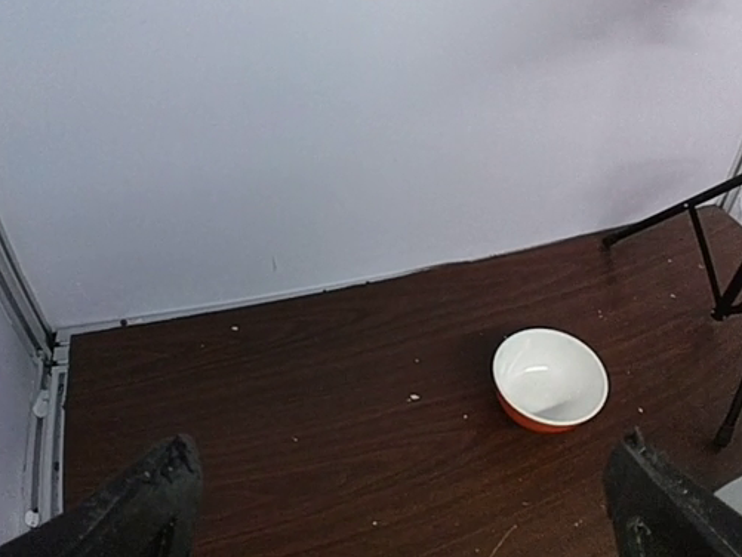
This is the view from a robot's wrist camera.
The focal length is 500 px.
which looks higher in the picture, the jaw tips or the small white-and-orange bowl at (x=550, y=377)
The small white-and-orange bowl at (x=550, y=377)
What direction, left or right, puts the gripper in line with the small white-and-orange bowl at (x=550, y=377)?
Right
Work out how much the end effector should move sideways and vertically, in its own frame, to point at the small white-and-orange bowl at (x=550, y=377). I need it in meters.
0.153 meters to the right; 0.268 meters down
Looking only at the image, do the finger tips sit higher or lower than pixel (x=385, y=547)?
Higher
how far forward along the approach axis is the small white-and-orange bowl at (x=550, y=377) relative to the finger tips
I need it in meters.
0.310 meters
